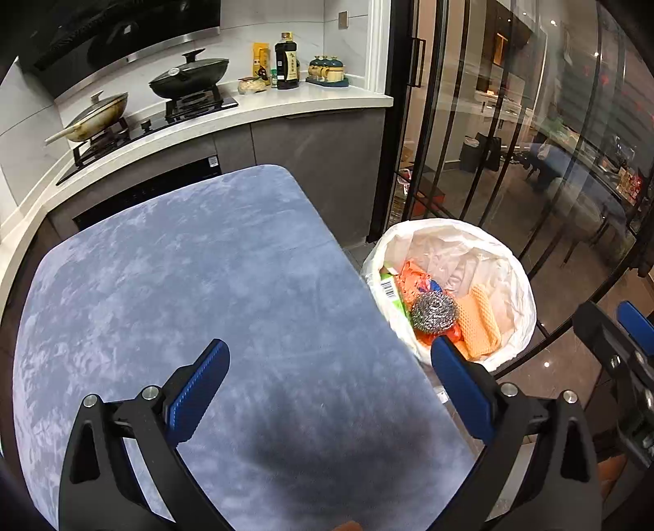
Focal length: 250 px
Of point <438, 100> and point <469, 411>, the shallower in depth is point <469, 411>.
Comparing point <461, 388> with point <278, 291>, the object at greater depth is point <278, 291>.
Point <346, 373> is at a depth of 0.228 m.
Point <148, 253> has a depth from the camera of 0.323 m.
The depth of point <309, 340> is 0.249 m.
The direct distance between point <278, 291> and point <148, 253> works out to 0.234 m.
